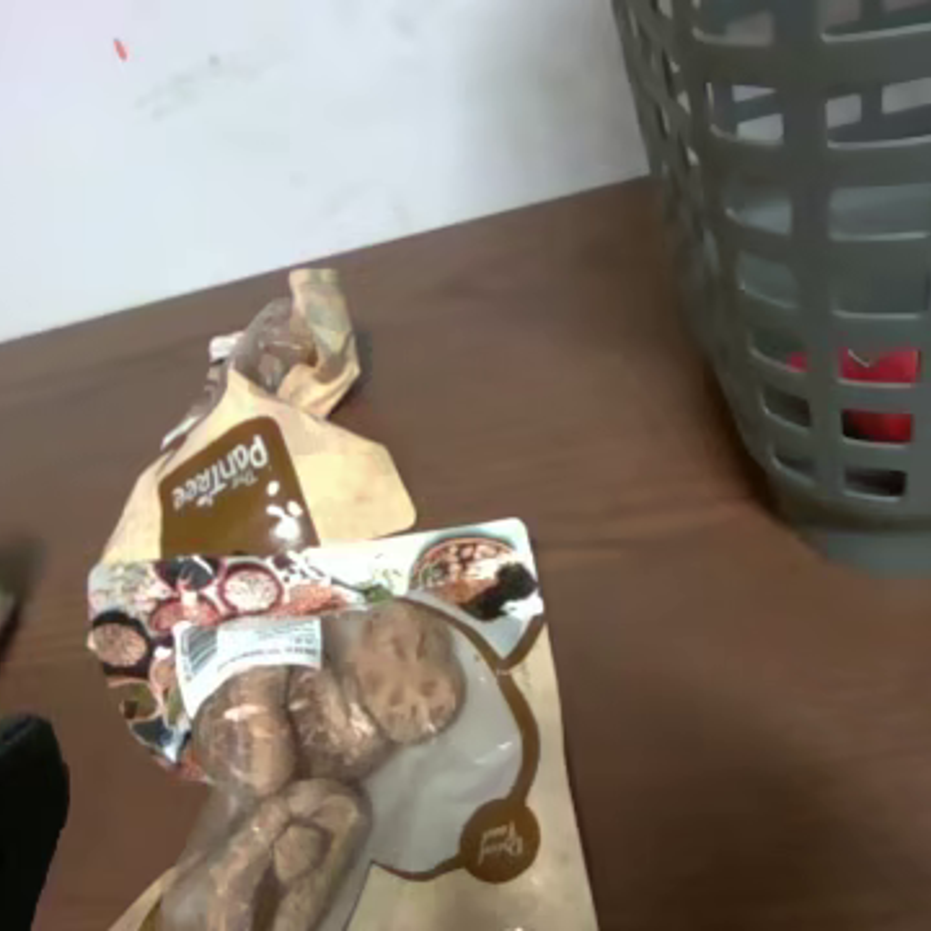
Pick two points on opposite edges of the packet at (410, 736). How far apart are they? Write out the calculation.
Real size ~ 12.1 cm
Edge pixels: (173, 761), (559, 722)
Apparent size = sqrt((559 - 173)**2 + (761 - 722)**2) = 388 px
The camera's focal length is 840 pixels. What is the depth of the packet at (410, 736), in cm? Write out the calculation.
Depth = focal length * real size / apparent size = 840 * 12.1 / 388 = 26.2 cm
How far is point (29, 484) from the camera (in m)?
0.483
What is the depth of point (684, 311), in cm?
44.4
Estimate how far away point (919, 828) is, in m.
0.224
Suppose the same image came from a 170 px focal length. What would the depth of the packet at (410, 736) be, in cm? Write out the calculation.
Depth = focal length * real size / apparent size = 170 * 12.1 / 388 = 5.3 cm
